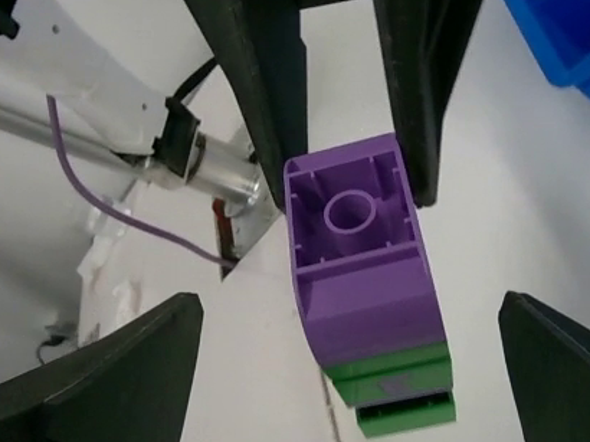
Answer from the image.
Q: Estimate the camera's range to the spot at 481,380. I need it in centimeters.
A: roughly 36.1 centimeters
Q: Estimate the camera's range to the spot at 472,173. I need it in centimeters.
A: roughly 42.3 centimeters
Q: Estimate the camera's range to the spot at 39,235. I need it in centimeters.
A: roughly 126.1 centimeters
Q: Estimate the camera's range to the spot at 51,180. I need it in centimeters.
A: roughly 114.5 centimeters
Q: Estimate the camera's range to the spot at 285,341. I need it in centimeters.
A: roughly 55.0 centimeters
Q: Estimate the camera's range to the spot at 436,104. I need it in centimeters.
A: roughly 16.5 centimeters
